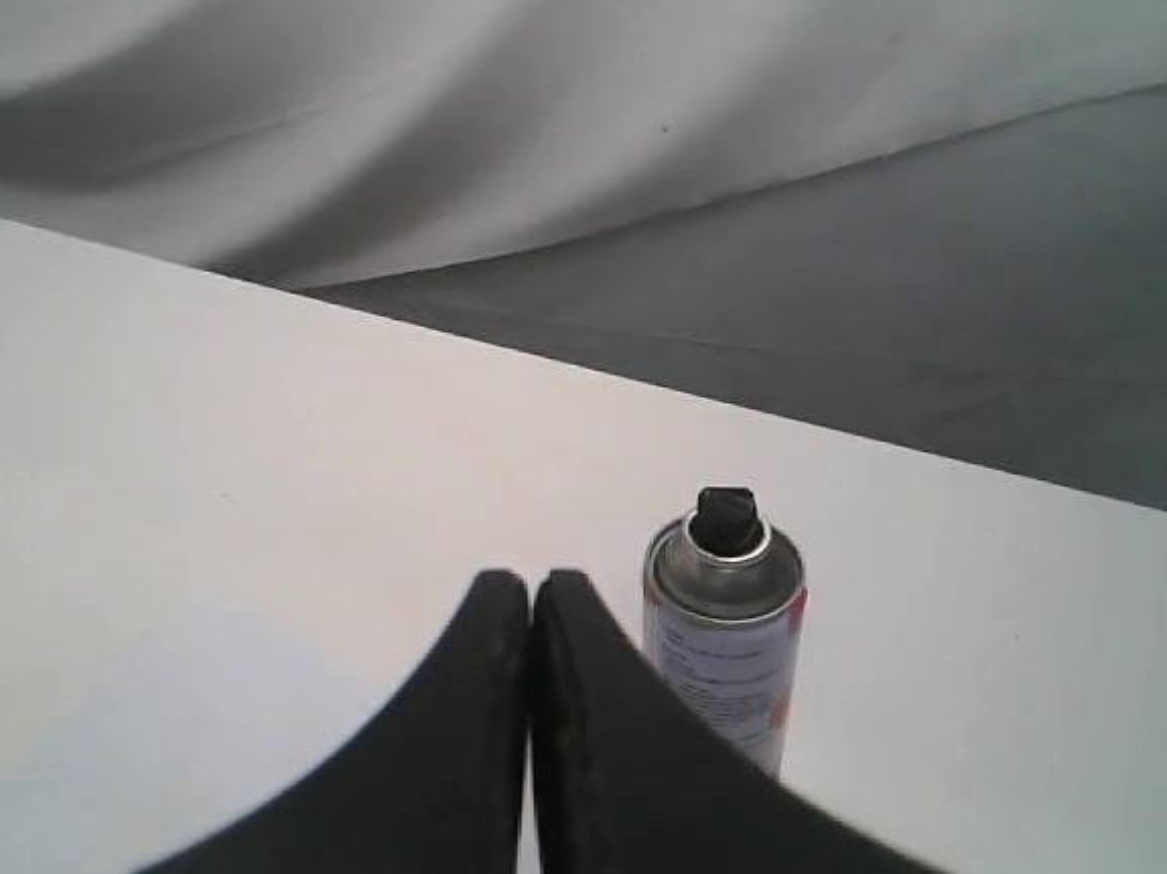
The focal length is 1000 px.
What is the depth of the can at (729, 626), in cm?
36.5
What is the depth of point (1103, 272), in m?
0.864
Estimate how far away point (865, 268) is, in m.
0.952
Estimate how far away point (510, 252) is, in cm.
109.6
